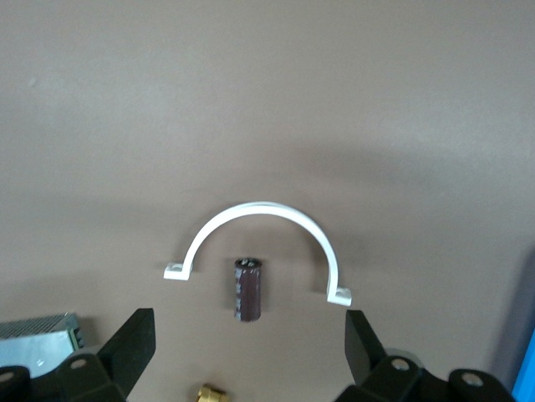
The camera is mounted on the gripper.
**Question:** Is the capacitor too wide to fit in the gripper, which opens to 4.7 centimetres? Answer yes or no.
**Answer:** No.

**Question:** Which way does the capacitor have to go in the picture to reach the white clamp? Up or down?
**Answer:** Up.

